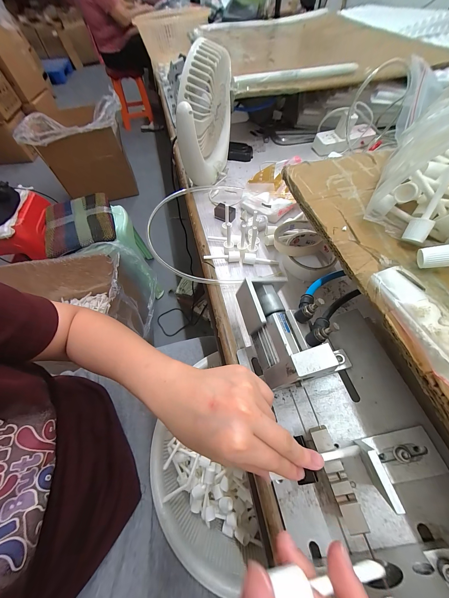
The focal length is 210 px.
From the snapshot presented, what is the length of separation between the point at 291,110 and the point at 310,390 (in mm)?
866

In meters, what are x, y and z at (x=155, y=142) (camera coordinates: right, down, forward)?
(-0.721, -1.643, 2.232)

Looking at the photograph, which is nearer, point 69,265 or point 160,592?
point 160,592

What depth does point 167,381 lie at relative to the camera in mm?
194

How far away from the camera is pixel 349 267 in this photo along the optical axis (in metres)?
0.206

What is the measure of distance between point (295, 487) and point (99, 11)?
2.846 m

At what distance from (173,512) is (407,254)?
19.62 inches

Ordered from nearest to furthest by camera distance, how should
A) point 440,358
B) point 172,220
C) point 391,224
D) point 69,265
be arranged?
1. point 440,358
2. point 391,224
3. point 69,265
4. point 172,220

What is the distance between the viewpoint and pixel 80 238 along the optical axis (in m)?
0.802

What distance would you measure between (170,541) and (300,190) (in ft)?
1.786

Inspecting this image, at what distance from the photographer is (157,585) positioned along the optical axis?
0.284 m

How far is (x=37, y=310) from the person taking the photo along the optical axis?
9.46 inches

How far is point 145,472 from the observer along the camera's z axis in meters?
0.359

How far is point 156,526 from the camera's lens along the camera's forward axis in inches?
12.98

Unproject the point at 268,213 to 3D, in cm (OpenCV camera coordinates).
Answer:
(8.9, -17.2, 42.9)

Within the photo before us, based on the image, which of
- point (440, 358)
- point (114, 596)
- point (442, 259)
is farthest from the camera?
point (114, 596)

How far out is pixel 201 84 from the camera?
1.173 ft

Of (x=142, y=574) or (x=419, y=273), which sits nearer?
(x=419, y=273)

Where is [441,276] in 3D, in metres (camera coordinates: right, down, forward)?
(0.198, -0.020, 0.194)

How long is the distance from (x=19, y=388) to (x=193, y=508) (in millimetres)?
383

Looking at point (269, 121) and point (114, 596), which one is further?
point (269, 121)

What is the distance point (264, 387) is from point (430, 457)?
153 mm

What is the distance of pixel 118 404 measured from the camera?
38.0 cm
